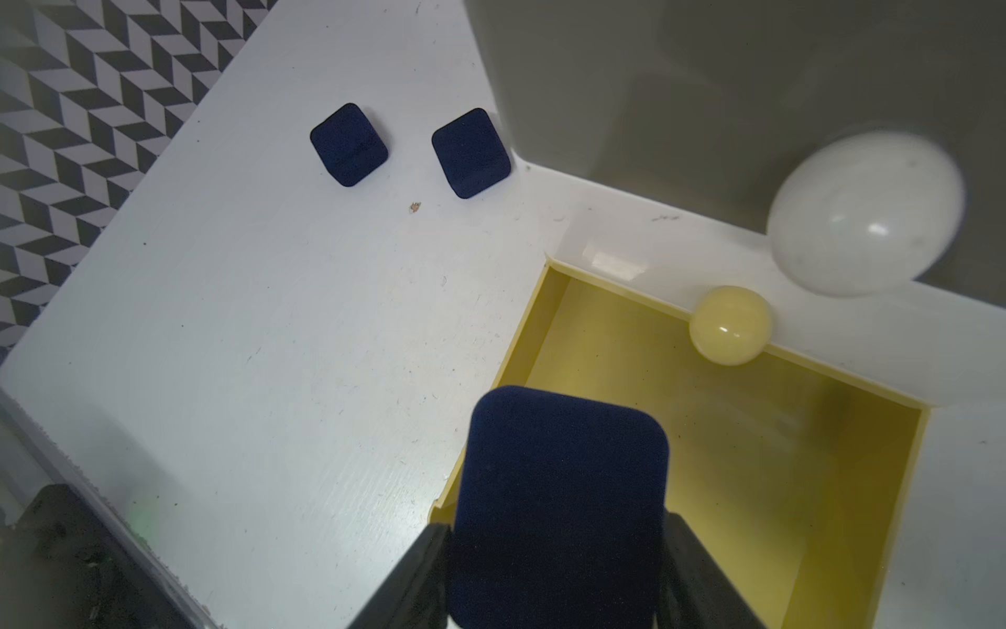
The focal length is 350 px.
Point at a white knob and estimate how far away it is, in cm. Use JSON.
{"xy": [865, 213], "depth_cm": 6.5}
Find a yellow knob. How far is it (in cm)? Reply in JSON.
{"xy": [729, 323], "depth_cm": 12.9}
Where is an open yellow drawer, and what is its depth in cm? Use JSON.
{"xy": [763, 462], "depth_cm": 21.3}
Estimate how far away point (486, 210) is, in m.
0.295
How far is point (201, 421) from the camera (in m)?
0.295
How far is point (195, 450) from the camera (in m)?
0.289
